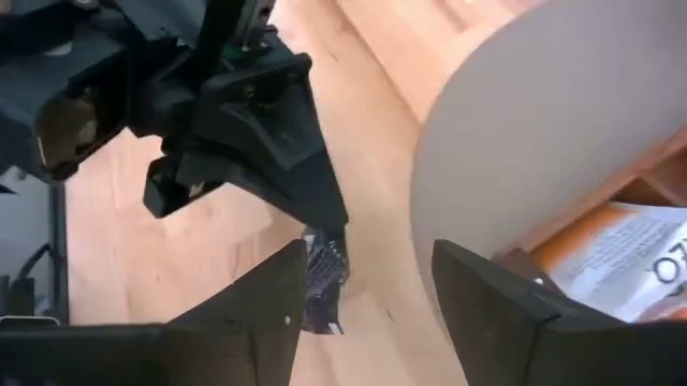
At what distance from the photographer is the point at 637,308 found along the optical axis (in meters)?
0.127

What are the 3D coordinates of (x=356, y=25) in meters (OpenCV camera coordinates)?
(0.016, -0.162, 0.331)

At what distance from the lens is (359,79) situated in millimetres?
306

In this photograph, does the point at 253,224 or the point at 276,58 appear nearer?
the point at 276,58

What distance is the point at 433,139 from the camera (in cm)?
26.5

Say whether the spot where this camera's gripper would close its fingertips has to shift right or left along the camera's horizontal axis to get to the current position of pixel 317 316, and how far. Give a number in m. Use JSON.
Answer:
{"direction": "left", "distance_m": 0.020}

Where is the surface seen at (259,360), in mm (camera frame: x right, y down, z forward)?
(-14, 29, 61)

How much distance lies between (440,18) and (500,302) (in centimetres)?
30.2

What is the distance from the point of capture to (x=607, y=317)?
6.3 cm

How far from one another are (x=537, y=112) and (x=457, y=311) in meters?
0.217

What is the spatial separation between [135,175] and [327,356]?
25.1 centimetres

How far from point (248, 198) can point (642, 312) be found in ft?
0.824

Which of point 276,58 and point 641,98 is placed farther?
point 641,98

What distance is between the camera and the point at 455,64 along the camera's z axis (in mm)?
285

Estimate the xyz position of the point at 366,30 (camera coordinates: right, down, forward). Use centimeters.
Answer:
(2.5, -15.4, 32.6)

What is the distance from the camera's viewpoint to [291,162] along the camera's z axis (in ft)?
0.487

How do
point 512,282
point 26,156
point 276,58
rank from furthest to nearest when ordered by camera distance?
point 276,58 → point 26,156 → point 512,282

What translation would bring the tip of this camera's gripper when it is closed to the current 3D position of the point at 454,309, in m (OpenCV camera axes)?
(0.019, 0.012, -0.018)

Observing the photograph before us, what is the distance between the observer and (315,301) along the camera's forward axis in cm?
14.5

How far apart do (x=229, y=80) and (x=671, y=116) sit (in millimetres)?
276

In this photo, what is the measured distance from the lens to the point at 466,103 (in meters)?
0.269

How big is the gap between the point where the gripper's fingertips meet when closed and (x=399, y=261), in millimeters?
135

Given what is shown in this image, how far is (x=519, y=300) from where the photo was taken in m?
0.068

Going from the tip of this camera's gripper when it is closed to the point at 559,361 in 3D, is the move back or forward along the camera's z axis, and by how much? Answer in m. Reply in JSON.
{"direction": "back", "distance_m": 0.054}

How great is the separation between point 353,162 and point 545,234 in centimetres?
14.5

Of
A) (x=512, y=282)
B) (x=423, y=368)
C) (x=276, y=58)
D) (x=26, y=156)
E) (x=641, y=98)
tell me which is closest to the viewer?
(x=512, y=282)
